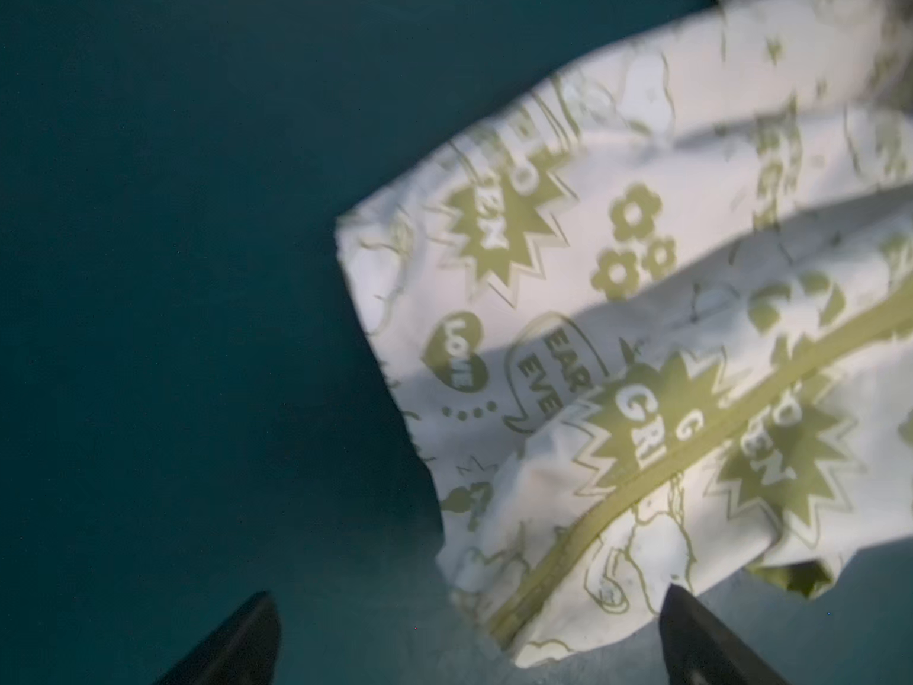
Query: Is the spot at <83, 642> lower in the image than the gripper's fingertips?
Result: yes
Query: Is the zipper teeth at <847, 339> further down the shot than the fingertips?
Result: no
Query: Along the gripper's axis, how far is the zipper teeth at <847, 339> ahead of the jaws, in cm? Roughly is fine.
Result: 6cm
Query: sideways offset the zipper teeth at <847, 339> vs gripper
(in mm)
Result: 132mm right
